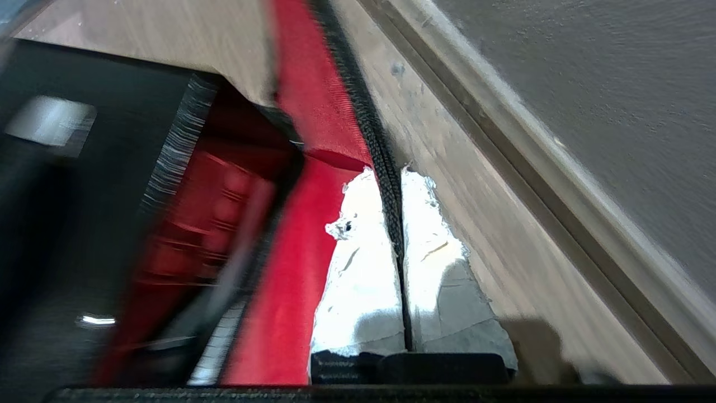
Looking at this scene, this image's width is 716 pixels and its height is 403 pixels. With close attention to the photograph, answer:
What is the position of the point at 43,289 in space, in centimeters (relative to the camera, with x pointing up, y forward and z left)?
(-4.3, 18.4, 16.3)

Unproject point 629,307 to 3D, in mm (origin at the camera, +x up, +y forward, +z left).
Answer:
(-56, 197, -147)

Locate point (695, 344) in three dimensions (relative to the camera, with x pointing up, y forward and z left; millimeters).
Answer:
(-67, 174, -162)

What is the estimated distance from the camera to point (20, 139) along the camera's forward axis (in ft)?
0.67

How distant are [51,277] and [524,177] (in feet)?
0.90

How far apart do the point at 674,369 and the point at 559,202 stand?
102 mm

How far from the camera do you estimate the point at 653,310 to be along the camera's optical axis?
0.19m

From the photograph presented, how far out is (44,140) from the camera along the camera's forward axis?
20.3cm

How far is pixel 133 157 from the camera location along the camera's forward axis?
8.00 inches

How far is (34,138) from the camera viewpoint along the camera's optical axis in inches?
8.01

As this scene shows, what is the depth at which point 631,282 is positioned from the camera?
193mm

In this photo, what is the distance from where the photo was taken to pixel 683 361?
182mm

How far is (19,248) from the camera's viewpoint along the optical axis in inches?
7.36

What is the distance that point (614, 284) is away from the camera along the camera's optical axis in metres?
0.20
